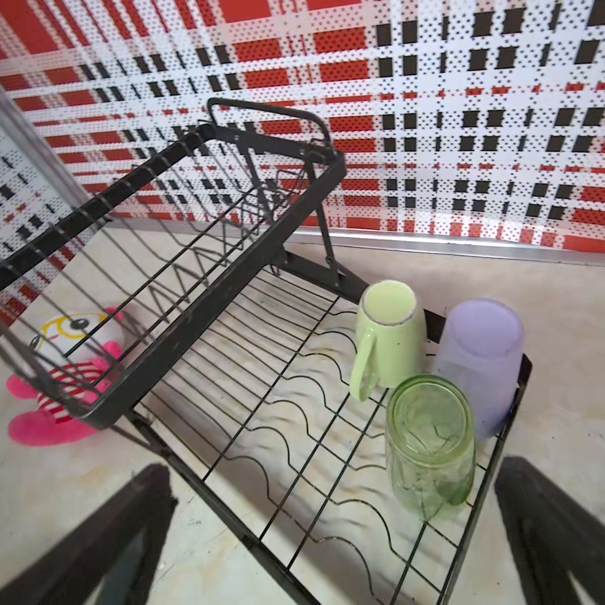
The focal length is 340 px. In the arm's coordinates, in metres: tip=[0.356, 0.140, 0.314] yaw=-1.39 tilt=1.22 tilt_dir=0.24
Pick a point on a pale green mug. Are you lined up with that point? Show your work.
Pale green mug: pixel (389, 336)
Spot straight below the gripper: (387, 595)
Error right in the image ≈ 0.028 m
Error up in the image ≈ 0.180 m
Image right, in the arm's axes = (cos(yaw), sin(yaw)) = (cos(-1.39), sin(-1.39)) = (0.180, -0.984)
Image up, in the arm's axes = (-sin(yaw), cos(yaw)) = (0.984, 0.180)
Move = error right * image right + error up * image up = 0.028 * (0.180, -0.984) + 0.180 * (0.984, 0.180) = (0.182, 0.005) m
Target = tip + move = (0.356, 0.140) + (0.182, 0.005) = (0.538, 0.145) m
Length of the move = sqrt(0.182^2 + 0.005^2) = 0.182 m
Lined up (within 0.02 m)? 0.182 >= 0.02, so no
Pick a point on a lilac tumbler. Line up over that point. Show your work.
Lilac tumbler: pixel (480, 361)
Spot straight below the gripper: (387, 595)
Error right in the image ≈ 0.095 m
Error up in the image ≈ 0.125 m
Image right, in the arm's axes = (cos(yaw), sin(yaw)) = (cos(-1.39), sin(-1.39)) = (0.180, -0.984)
Image up, in the arm's axes = (-sin(yaw), cos(yaw)) = (0.984, 0.180)
Move = error right * image right + error up * image up = 0.095 * (0.180, -0.984) + 0.125 * (0.984, 0.180) = (0.140, -0.071) m
Target = tip + move = (0.356, 0.140) + (0.140, -0.071) = (0.496, 0.069) m
Length of the move = sqrt(0.140^2 + (-0.071)^2) = 0.157 m
Lined up to begin with (within 0.02 m)? 0.157 >= 0.02, so no
